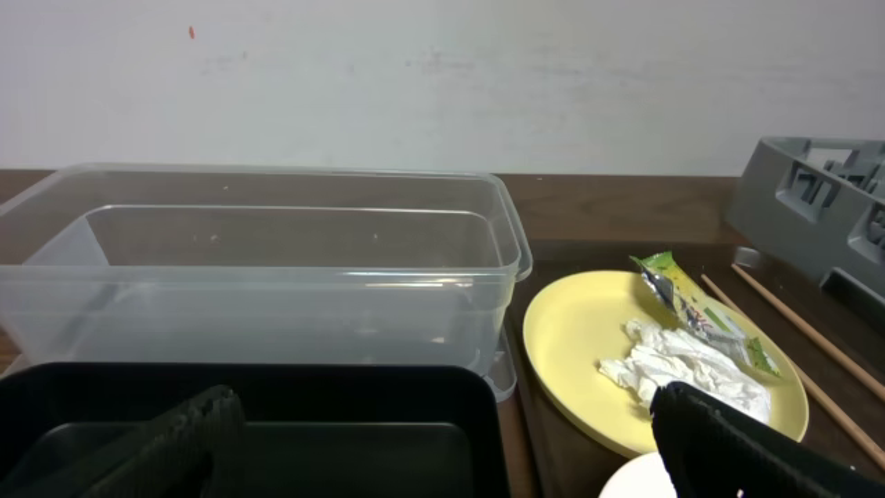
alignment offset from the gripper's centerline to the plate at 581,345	10.2 cm right / 14.0 cm down.
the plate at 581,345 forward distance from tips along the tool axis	20.0 cm.
